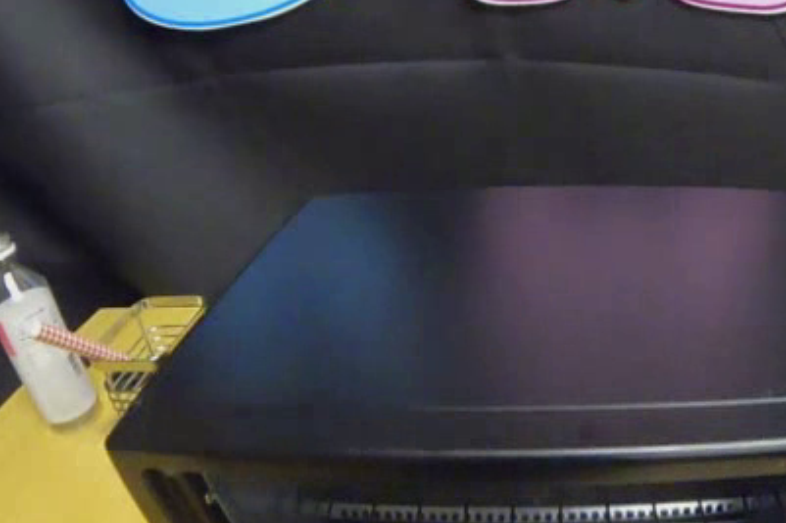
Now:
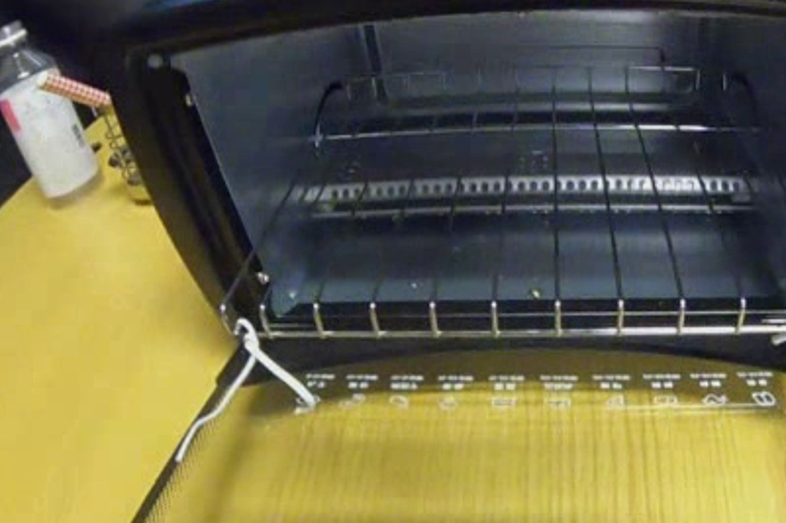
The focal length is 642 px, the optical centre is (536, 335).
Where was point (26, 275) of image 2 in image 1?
[31, 509]
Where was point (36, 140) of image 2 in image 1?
[31, 365]
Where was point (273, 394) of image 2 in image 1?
out of view
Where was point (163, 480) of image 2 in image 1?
out of view
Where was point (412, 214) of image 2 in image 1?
out of view
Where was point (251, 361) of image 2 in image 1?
out of view
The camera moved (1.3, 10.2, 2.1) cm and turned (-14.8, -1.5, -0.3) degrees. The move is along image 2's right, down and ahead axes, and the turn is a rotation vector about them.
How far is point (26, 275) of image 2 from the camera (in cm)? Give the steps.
Match in image 1: (31, 509)
Lens distortion: too large to triangulate
Estimated depth ≈ 36.1 cm
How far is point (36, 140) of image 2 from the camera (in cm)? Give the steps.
Match in image 1: (31, 365)
Lens distortion: too large to triangulate
Estimated depth ≈ 36.8 cm
